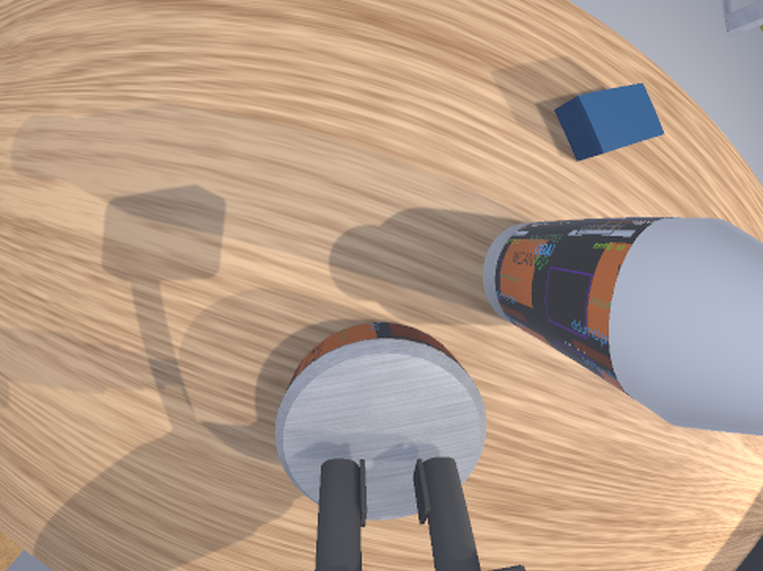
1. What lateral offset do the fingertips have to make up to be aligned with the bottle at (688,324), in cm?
Roughly 4.4 cm right.
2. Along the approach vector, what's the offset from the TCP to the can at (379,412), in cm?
About 1.4 cm.
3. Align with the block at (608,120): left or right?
Confirmed: right.
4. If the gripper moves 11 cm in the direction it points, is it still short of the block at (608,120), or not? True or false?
false
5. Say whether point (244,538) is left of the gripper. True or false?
true
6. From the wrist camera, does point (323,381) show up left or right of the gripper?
Looks like left.
